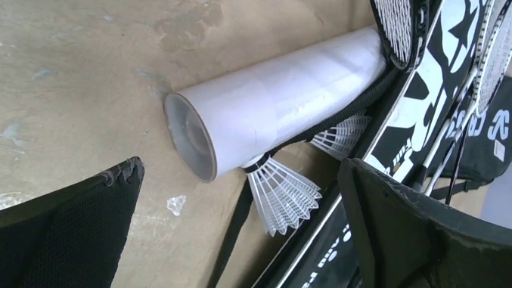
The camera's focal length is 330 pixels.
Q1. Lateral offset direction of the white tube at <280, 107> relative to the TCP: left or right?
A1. right

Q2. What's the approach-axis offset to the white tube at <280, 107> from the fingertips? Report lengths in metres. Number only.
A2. 0.072

